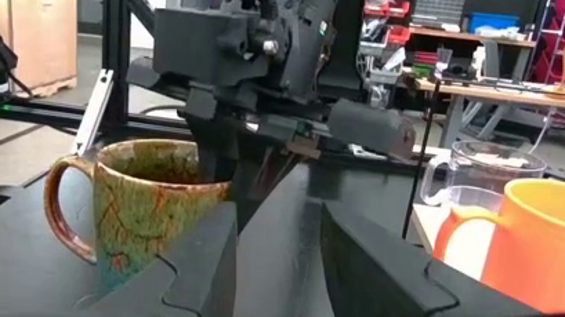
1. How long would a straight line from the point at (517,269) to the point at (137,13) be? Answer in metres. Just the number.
0.59
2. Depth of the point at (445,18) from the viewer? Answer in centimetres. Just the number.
363
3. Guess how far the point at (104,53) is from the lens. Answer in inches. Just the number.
26
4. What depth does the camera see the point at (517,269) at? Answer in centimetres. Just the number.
28
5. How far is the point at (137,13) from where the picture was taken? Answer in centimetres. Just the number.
65
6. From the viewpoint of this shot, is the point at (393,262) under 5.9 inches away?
yep
